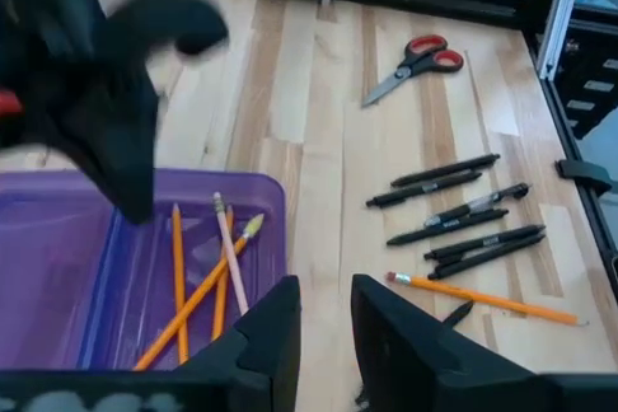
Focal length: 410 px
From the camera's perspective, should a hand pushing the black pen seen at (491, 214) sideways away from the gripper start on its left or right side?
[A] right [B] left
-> B
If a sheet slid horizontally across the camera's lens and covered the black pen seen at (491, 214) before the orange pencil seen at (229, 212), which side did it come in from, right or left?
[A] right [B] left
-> A
